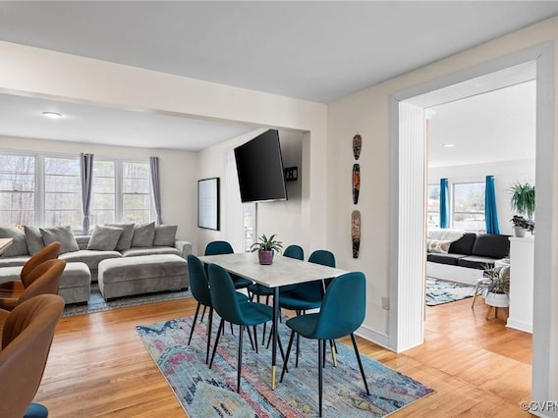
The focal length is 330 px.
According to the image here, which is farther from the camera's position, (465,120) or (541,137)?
(465,120)

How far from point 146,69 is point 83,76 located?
492 millimetres

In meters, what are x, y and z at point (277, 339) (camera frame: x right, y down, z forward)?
(-0.01, 1.00, 2.54)

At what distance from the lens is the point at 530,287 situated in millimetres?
3633

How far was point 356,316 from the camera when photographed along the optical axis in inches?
85.9

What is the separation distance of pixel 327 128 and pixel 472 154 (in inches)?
179

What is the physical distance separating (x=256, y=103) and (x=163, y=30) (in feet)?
4.35

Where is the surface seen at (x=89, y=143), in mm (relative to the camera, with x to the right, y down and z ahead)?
(-3590, -1239, 6142)

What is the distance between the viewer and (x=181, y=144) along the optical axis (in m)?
6.27

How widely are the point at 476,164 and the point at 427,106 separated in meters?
6.08

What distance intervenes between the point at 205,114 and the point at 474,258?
541cm

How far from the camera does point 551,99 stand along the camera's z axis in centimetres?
208

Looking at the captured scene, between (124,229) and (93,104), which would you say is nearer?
(93,104)

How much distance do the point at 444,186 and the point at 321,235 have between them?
6.25 metres

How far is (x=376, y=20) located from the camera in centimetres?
207

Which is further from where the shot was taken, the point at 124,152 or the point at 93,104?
the point at 124,152

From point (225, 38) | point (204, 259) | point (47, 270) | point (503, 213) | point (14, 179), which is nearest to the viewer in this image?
point (47, 270)

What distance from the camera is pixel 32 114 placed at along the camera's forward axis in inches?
163

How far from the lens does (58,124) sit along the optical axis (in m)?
4.66

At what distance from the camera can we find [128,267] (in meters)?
4.50

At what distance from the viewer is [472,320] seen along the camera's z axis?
394cm

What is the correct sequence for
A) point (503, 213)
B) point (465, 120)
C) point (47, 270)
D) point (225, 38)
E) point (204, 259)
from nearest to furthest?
1. point (47, 270)
2. point (225, 38)
3. point (204, 259)
4. point (465, 120)
5. point (503, 213)

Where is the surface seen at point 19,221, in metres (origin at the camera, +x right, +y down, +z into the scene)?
(-4.56, 0.21, 5.63)
